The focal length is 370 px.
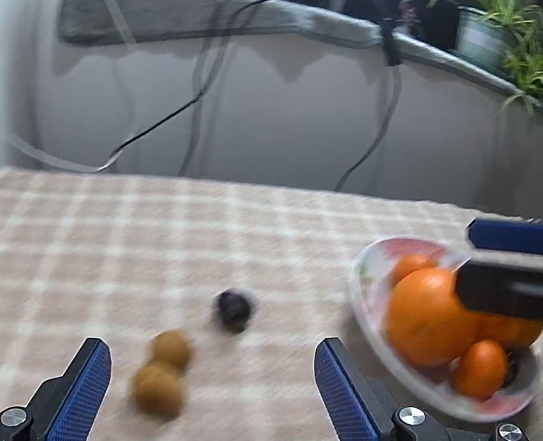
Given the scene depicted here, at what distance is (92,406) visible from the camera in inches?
3.29

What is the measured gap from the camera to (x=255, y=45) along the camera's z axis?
1.456ft

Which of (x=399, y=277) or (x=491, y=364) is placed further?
(x=399, y=277)

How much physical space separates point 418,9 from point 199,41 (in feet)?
3.315

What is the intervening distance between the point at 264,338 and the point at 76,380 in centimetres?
15.8

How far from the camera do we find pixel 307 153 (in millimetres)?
552

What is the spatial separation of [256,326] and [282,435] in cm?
7.8

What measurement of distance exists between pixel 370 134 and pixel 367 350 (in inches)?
15.71

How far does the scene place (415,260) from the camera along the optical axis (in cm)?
26.7

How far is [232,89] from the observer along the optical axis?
475 mm

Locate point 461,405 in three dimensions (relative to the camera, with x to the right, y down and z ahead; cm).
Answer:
(12.1, 10.7, 18.1)

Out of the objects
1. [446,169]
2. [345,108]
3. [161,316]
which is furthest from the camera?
[446,169]

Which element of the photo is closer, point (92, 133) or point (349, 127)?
point (92, 133)

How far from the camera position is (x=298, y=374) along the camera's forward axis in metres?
0.209

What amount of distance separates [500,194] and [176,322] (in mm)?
741

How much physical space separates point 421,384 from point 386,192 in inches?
18.32

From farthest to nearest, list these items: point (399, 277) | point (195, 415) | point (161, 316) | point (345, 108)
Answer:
point (345, 108) → point (399, 277) → point (161, 316) → point (195, 415)

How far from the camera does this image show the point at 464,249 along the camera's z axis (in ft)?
1.255

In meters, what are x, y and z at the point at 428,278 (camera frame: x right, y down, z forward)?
(0.098, 0.033, 0.207)

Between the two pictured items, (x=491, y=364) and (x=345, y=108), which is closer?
(x=491, y=364)

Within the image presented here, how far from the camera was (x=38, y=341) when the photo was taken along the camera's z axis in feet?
0.577

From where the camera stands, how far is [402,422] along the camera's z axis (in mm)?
71

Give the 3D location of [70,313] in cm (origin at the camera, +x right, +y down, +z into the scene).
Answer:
(-12.7, 5.8, 20.1)
